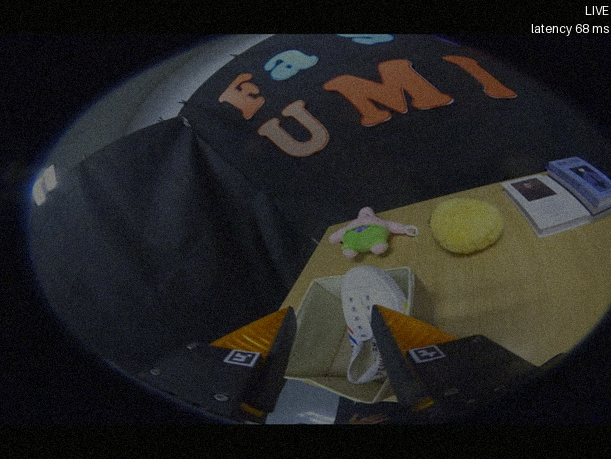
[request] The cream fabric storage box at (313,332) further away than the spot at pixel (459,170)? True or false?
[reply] False.
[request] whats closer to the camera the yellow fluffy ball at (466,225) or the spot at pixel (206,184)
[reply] yellow fluffy ball at (466,225)
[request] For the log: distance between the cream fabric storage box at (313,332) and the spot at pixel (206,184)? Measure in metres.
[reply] 0.895
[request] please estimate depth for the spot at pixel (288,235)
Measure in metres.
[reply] 1.142
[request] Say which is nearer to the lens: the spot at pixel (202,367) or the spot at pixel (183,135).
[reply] spot at pixel (202,367)
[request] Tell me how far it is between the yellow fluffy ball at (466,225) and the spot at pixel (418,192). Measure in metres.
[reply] 0.426
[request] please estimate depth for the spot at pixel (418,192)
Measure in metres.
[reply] 0.691
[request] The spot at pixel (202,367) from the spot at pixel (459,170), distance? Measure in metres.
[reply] 0.802
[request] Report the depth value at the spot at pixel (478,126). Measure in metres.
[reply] 0.404
